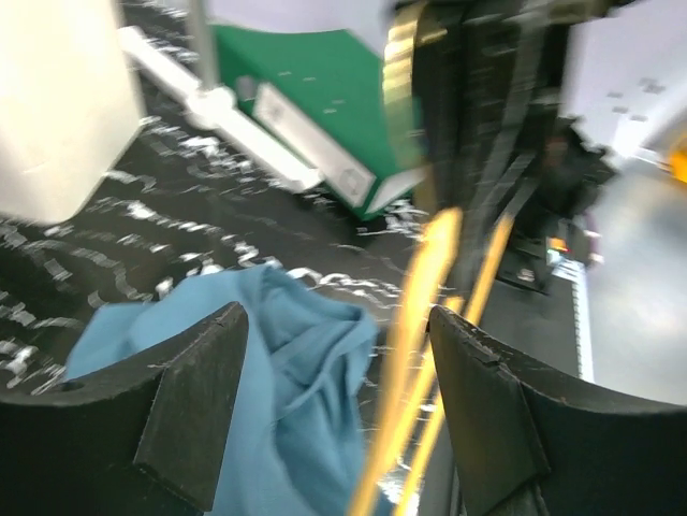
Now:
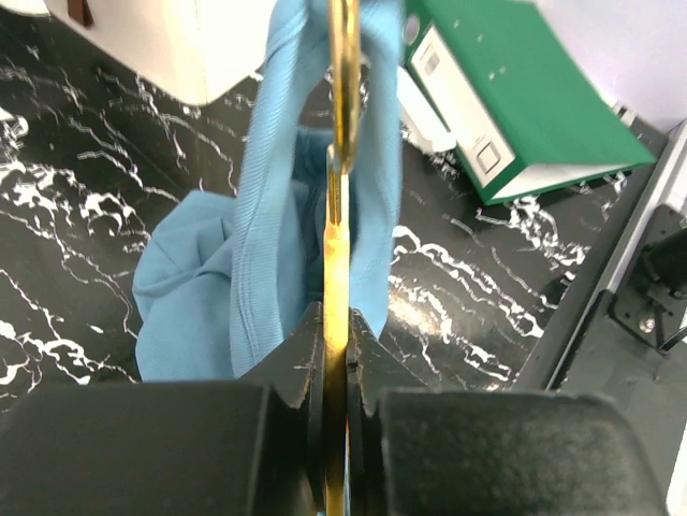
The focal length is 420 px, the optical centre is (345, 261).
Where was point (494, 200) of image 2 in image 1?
[369, 214]
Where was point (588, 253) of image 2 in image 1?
hidden
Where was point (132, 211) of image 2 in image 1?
[30, 351]
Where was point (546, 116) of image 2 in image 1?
[388, 129]
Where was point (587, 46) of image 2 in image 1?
hidden
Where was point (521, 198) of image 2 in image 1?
[391, 204]
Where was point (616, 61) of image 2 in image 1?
hidden
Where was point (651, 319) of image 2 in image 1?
[525, 268]
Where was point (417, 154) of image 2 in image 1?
[288, 195]
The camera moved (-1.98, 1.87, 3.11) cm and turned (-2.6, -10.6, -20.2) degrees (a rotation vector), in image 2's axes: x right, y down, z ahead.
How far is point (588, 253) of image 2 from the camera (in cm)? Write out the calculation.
Match in image 1: hidden, so can't triangulate
Estimated depth ≈ 46.3 cm
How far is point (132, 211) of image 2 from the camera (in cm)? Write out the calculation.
Match in image 1: (30, 351)
Lens distortion: small
With the camera's turn undone = (30, 351) rotated by (2.6, 10.6, 20.2) degrees = (130, 234)
Disparity in y = 234 − 211 = 23 px
Pixels from centre = 234 − 261 = -27 px
Depth = (focal length × move down − pixels from centre × move ahead) ÷ disparity = (420 × 1.87 − (-27) × 3.11) ÷ 23 = (785.4 − (-83.97)) ÷ 23 = 869.37 ÷ 23 = 37.8 cm
